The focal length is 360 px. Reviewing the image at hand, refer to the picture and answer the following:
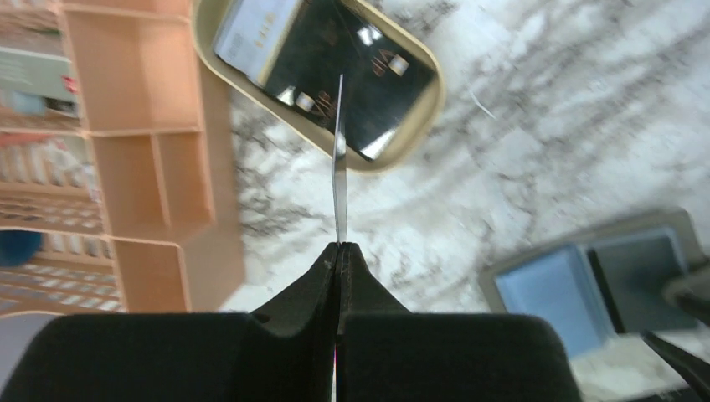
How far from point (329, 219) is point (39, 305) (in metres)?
0.286

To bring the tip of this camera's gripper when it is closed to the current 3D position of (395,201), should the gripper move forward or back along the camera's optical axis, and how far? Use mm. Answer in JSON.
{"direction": "forward", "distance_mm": 168}

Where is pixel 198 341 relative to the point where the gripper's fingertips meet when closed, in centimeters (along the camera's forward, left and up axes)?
(-11.7, 0.7, 0.6)

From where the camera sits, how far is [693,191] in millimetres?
269

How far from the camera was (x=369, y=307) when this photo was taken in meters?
0.081

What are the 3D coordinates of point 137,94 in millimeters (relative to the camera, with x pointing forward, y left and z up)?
(294, 181, 91)

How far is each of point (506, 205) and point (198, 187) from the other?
10.36 inches

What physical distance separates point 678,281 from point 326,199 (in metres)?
0.270

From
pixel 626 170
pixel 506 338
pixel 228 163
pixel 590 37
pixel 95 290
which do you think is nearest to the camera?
pixel 506 338

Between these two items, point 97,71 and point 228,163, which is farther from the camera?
point 228,163

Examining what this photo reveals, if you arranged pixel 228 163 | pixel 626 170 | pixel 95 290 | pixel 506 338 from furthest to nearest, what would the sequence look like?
1. pixel 95 290
2. pixel 228 163
3. pixel 626 170
4. pixel 506 338

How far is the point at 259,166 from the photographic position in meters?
0.333

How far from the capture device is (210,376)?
0.099 feet

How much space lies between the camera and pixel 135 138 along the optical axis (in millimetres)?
279

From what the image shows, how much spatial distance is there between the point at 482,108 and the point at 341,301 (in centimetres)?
24.0

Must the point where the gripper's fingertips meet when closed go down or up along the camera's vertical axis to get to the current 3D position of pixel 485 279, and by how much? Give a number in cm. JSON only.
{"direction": "down", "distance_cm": 4.6}

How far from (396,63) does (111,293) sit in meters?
0.344

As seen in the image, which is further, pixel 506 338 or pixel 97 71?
pixel 97 71

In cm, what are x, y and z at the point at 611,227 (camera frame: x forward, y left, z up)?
(28.5, -20.1, -1.7)

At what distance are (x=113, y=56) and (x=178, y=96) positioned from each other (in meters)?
0.051

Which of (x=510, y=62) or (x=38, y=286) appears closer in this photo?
(x=510, y=62)

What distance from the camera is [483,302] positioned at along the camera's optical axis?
330 millimetres

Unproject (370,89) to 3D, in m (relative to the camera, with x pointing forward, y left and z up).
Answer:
(0.282, -0.009, 0.091)

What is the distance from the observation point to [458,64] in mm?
275

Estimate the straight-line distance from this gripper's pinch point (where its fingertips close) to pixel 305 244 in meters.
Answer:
0.205

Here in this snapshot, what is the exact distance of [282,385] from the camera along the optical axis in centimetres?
4.8

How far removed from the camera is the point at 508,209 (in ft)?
0.986
